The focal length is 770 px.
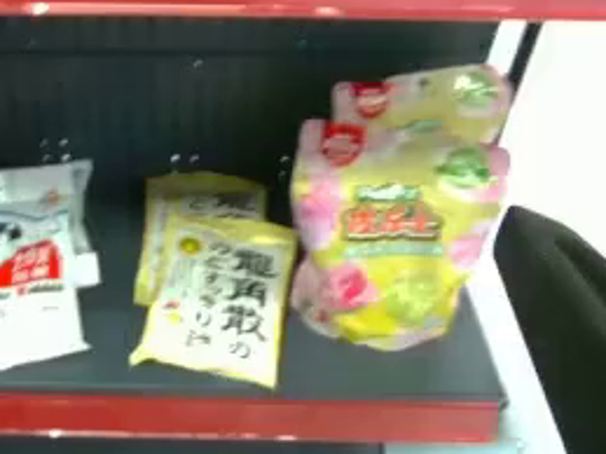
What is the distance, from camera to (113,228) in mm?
824

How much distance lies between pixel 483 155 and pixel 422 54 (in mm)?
194

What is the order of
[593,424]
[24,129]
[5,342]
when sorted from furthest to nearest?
[24,129] → [5,342] → [593,424]

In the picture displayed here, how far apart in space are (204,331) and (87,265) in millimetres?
137

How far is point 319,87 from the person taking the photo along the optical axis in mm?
843

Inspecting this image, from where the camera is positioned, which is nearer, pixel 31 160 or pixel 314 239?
pixel 314 239

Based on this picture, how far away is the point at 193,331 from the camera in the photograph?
0.715 m

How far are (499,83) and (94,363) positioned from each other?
0.452 m

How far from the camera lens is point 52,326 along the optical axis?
2.284ft

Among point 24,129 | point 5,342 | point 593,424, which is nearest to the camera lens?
point 593,424

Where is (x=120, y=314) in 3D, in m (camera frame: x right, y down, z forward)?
(-0.177, 0.086, 0.741)

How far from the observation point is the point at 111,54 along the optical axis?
777 mm

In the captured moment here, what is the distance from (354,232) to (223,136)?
23.6 centimetres

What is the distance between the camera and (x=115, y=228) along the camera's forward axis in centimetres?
82.4

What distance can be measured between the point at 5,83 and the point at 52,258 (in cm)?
20.4

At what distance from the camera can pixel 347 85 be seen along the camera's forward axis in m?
0.735

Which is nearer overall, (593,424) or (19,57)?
(593,424)

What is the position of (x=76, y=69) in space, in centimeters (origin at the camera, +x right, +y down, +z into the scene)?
(-23.4, -16.5, 78.4)

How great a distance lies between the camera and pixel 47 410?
0.674 metres

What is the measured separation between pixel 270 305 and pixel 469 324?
0.193 m

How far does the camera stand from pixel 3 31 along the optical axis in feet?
2.427

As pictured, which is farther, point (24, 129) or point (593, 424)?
point (24, 129)

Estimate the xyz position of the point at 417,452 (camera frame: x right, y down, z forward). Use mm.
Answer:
(181, 368, 1307)
